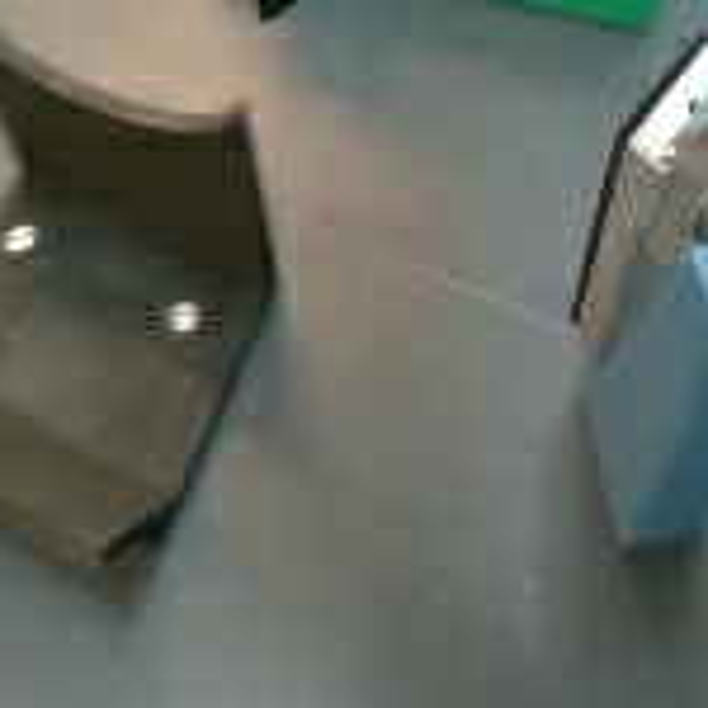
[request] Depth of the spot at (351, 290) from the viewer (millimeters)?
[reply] roughly 291 mm
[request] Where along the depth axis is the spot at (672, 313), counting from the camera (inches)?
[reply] roughly 7.2 in
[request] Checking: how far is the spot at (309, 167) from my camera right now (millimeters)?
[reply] roughly 316 mm
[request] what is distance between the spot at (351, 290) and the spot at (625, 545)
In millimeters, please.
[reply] roughly 122 mm
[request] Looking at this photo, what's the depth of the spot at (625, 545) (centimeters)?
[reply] roughly 24.4 cm
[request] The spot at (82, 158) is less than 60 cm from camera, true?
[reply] yep
